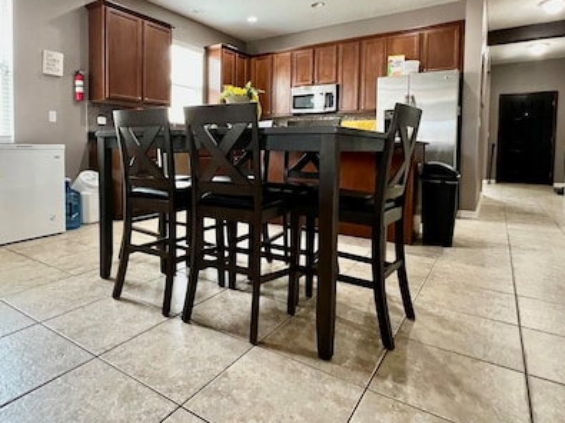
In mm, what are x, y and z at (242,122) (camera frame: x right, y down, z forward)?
(-172, -376, 1492)

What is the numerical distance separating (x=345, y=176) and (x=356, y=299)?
1476mm

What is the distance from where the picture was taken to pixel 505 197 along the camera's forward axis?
703 centimetres

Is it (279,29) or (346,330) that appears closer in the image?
(346,330)

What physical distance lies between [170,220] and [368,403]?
1.13 metres

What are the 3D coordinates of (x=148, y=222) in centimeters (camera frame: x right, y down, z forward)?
(-145, 10, 383)

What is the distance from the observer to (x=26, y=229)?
291 centimetres

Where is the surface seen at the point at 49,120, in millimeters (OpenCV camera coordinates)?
(-2390, -926, 3392)

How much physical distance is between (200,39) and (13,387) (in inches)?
206

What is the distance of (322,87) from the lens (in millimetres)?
5604

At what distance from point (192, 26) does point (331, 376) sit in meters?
5.18

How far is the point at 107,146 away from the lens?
85.8 inches

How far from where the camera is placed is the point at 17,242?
286 centimetres

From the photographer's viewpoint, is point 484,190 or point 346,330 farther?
point 484,190

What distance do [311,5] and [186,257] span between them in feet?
14.0

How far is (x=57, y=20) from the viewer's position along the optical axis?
3295 mm

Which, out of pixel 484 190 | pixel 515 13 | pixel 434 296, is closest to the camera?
pixel 434 296

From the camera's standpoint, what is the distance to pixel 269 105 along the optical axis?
20.0 ft

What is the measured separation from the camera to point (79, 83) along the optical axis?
3.54m

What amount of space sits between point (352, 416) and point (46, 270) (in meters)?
2.05

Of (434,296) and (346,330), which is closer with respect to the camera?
(346,330)

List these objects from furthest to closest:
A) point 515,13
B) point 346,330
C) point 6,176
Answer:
point 515,13
point 6,176
point 346,330

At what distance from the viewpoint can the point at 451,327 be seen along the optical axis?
1.92 m
